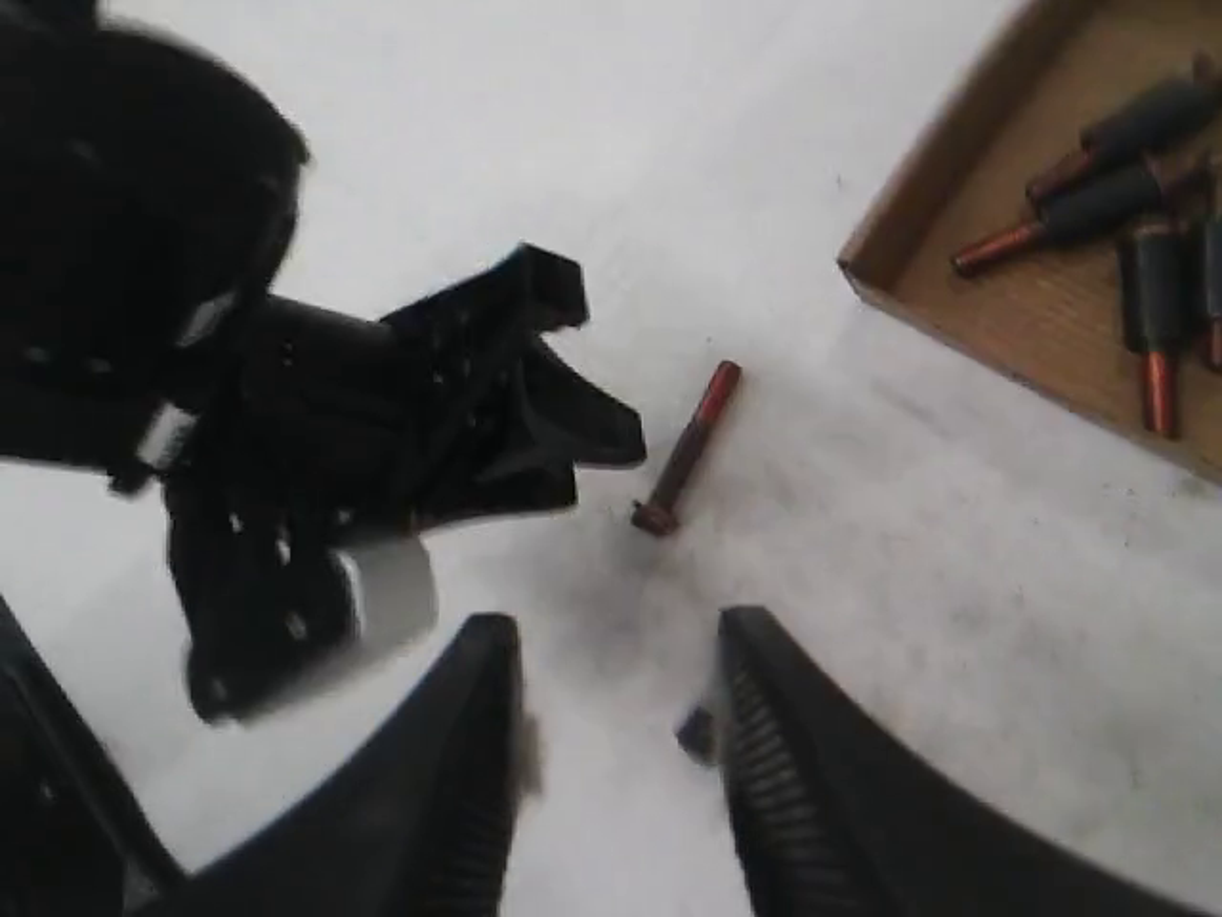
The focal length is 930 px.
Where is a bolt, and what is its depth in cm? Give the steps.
Pixel: (688, 449)
Edge pixels: (649, 531), (722, 361)
Size in pixels = sqrt((722 - 649)**2 + (531 - 361)**2) = 185 px
Actual size ~ 7.2 cm
Depth = focal length * actual size / size in pixels = 930 * 7.2 / 185 = 36.2 cm
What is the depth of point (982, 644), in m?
0.313
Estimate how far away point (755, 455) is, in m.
0.359
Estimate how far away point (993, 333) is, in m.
0.331
